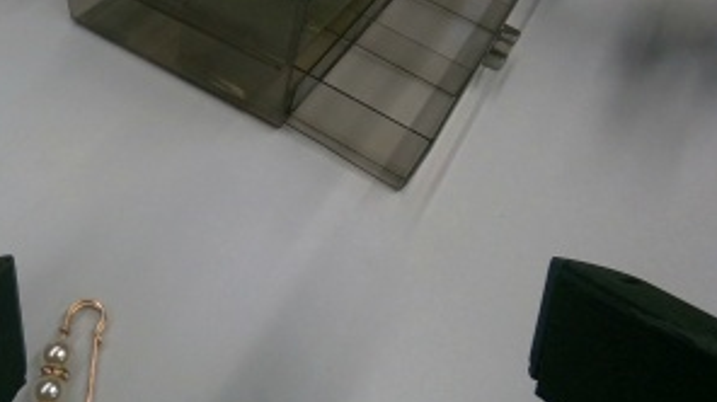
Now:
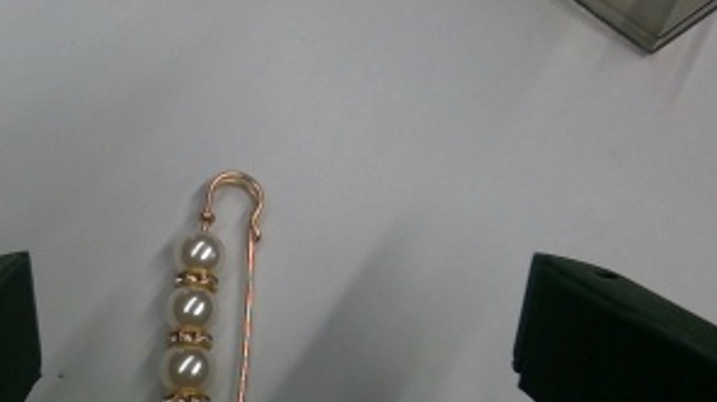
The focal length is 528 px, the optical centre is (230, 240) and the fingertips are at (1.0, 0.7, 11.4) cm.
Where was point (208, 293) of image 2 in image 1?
[60, 380]
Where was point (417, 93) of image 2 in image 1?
[226, 233]
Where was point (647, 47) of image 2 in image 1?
[397, 186]
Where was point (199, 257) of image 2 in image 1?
[55, 356]
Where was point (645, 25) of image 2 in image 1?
[396, 172]
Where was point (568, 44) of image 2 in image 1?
[339, 189]
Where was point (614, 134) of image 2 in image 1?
[370, 249]
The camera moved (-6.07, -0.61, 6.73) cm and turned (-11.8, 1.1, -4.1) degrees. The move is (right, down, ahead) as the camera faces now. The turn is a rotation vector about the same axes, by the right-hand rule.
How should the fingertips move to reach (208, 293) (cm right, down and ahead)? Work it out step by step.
Match in image 1: (60, 380)
Lens distortion: small
With the camera's turn undone = (60, 380) rotated by (11.8, -1.1, 4.1) degrees = (48, 256)
Disparity in x = 48 − 208 = -160 px
Pixels from centre = 48 − 230 = -182 px
Depth = (focal length × move right − pixels from centre × move ahead) / disparity = (528 × (-6.07) − (-182) × 6.73) / (-160) = (-3204.96 − (-1224.86)) / (-160) = -1980.1 / (-160) = 12.4 cm
Right of the camera = (x − centre x) × depth / focal length = (208 − 230) × 12.4 / 528 = -0.5 cm
Down from the camera = (y − centre y) × depth / focal length = (293 − 240) × 12.4 / 528 = 1.2 cm
From the fingertips = (right, down, depth) − fingertips = (-0.5, 1.2, 12.4) − (1.0, 0.7, 11.4) = (-1.5, 0.5, 1.0) cm
Between the fingers? maybe
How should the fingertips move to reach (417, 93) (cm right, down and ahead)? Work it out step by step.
Match in image 1: (226, 233)
Lens distortion: small
With the camera's turn undone = (226, 233) rotated by (11.8, -1.1, 4.1) degrees = (220, 122)
Disparity in x = 220 − 417 = -197 px
Pixels from centre = 220 − 230 = -10 px
Depth = (focal length × move right − pixels from centre × move ahead) / disparity = (528 × (-6.07) − (-10) × 6.73) / (-197) = (-3204.96 − (-67.3)) / (-197) = -3137.66 / (-197) = 15.9 cm
Right of the camera = (x − centre x) × depth / focal length = (417 − 230) × 15.9 / 528 = 5.6 cm
Down from the camera = (y − centre y) × depth / focal length = (93 − 240) × 15.9 / 528 = -4.4 cm
From the fingertips = (right, down, depth) − fingertips = (5.6, -4.4, 15.9) − (1.0, 0.7, 11.4) = (4.6, -5.1, 4.5) cm
Between the fingers? no
